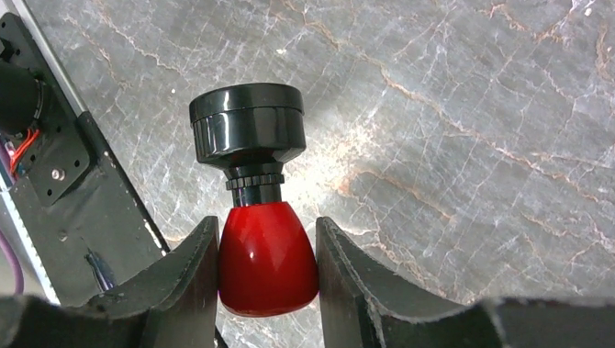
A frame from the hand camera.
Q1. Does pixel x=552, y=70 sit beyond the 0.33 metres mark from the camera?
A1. No

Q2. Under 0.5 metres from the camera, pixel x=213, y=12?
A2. Yes

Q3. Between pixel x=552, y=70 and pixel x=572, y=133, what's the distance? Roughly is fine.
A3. I get 0.04 metres.

